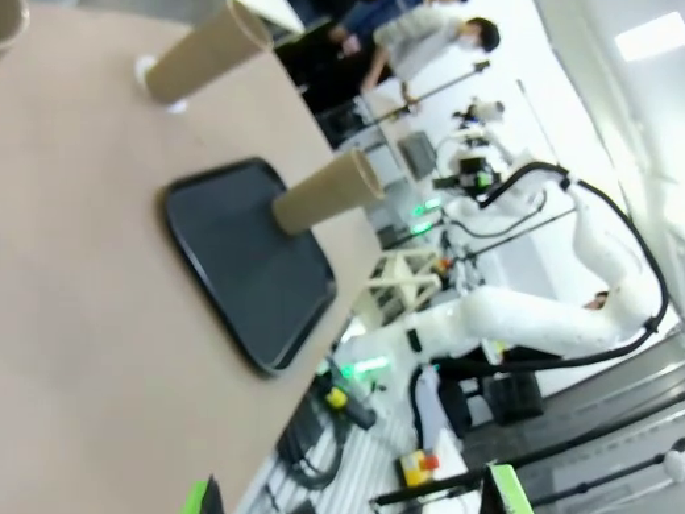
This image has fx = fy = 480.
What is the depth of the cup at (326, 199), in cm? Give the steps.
Physical size: about 6.8 cm
Endpoints: (316, 173), (333, 215)
Size in pixels = sqrt((333 - 316)^2 + (215 - 173)^2) = 45 px
Distance = focal length * physical size / size in pixels = 480 * 6.8 / 45 = 72.5 cm
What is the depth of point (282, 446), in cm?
77.9
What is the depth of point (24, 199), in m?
0.352
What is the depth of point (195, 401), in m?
0.452
